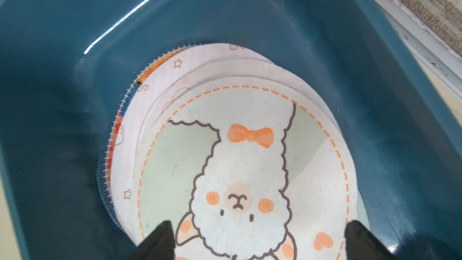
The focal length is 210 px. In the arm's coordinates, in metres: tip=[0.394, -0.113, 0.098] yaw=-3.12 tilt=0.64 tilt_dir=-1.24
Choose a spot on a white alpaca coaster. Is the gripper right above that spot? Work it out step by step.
White alpaca coaster: pixel (248, 173)
Spot straight below the gripper: (281, 200)
Offset right in the picture ≈ -0.026 m
Offset up in the picture ≈ 0.019 m
Picture right, in the arm's axes = (cos(yaw), sin(yaw)) = (cos(-3.12), sin(-3.12)) = (-1.000, -0.022)
Picture up, in the arm's axes = (-sin(yaw), cos(yaw)) = (0.022, -1.000)
Move = offset right * picture right + offset up * picture up = -0.026 * (-1.000, -0.022) + 0.019 * (0.022, -1.000) = (0.026, -0.018) m
Target = tip + move = (0.394, -0.113) + (0.026, -0.018) = (0.420, -0.131) m
Distance to move = sqrt(0.026^2 + (-0.018)^2) = 0.032 m
Lined up (within 0.02 m)? 0.032 >= 0.02, so no
